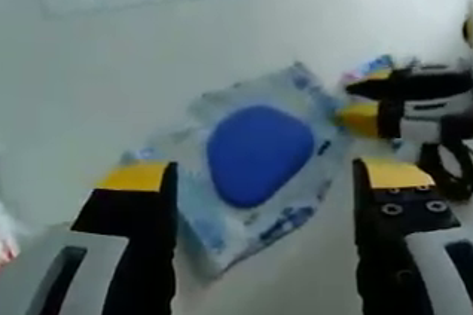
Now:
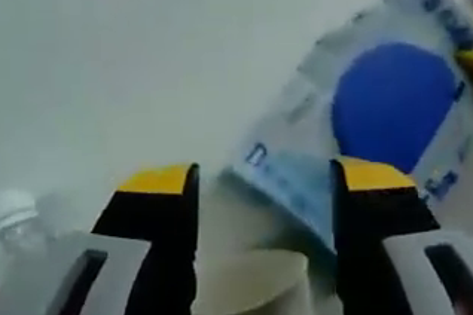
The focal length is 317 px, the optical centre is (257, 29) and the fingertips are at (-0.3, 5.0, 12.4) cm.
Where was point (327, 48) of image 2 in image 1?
[210, 100]
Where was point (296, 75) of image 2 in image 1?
[184, 112]
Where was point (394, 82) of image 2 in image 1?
[262, 134]
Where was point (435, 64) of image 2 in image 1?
[298, 127]
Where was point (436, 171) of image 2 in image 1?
[294, 203]
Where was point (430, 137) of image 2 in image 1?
[289, 175]
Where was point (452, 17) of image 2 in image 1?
[320, 94]
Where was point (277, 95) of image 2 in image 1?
[166, 124]
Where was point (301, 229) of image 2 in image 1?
[193, 242]
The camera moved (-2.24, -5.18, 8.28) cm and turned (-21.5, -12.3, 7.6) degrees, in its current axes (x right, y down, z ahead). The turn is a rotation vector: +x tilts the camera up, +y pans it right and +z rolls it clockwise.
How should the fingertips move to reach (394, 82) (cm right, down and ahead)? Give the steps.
In image 1: (262, 134)
Lens distortion: large, but it mostly cancels out here
Corrected for the turn = (262, 134) rotated by (21.5, 12.3, -7.6) degrees = (336, 6)
Disparity in y = 6 - 82 = -76 px
Pixels from centre = 6 - 29 = -23 px
Depth = (focal length * move down - pixels from centre * move ahead) / disparity = (317 * (-5.18) - (-23) * 8.28) / (-76) = (-1642.06 - (-190.44)) / (-76) = -1451.62 / (-76) = 19.1 cm
Right of the camera: about 9.0 cm
Down from the camera: about 3.5 cm
From the fingertips = (right, down, depth) - fingertips = (9.0, 3.5, 19.1) - (-0.3, 5.0, 12.4) = (9.3, -1.5, 6.7) cm
Would the fingertips close on that exact spot? no
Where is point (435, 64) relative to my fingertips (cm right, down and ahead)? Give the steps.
In image 1: (298, 127)
Lens distortion: large, but it mostly cancels out here
Corrected for the turn = (298, 127) rotated by (21.5, 12.3, -7.6) degrees = (373, -4)
Disparity in y = -4 - 64 = -68 px
Pixels from centre = -4 - 29 = -33 px
Depth = (focal length * move down - pixels from centre * move ahead) / disparity = (317 * (-5.18) - (-33) * 8.28) / (-68) = (-1642.06 - (-273.24)) / (-68) = -1368.82 / (-68) = 20.1 cm
Right of the camera: about 12.8 cm
Down from the camera: about 2.5 cm
From the fingertips = (right, down, depth) - fingertips = (12.8, 2.5, 20.1) - (-0.3, 5.0, 12.4) = (13.1, -2.5, 7.7) cm
Would the fingertips close on that exact spot? no
